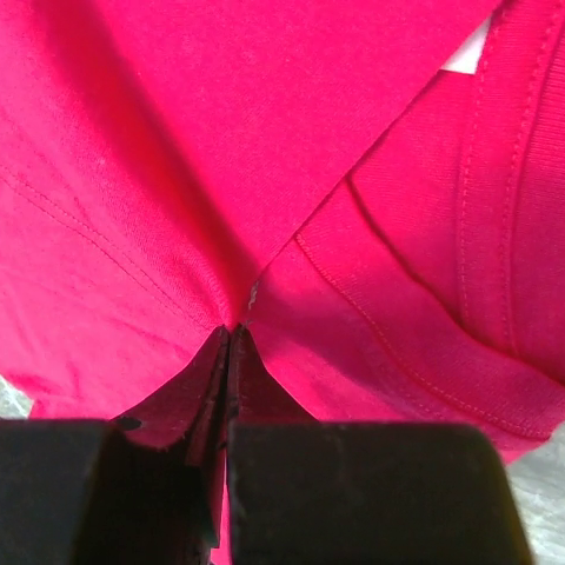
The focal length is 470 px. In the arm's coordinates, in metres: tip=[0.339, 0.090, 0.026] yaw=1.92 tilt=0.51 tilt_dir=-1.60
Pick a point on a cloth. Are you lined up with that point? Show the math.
Cloth: pixel (104, 181)
Spot straight below the gripper: (248, 315)
Error right in the picture ~ -0.038 m
Error up in the picture ~ 0.048 m
Picture right, in the arm's axes = (cos(yaw), sin(yaw)) = (cos(1.92), sin(1.92)) = (-0.342, 0.940)
Picture up, in the arm's axes = (-sin(yaw), cos(yaw)) = (-0.940, -0.342)
Move = error right * picture right + error up * picture up = -0.038 * (-0.342, 0.940) + 0.048 * (-0.940, -0.342) = (-0.032, -0.052) m
Goal = tip + move = (0.339, 0.090) + (-0.032, -0.052) = (0.307, 0.038) m
Length of the move = sqrt((-0.032)**2 + (-0.052)**2) = 0.061 m
Lined up (within 0.02 m)? 0.061 >= 0.02, so no
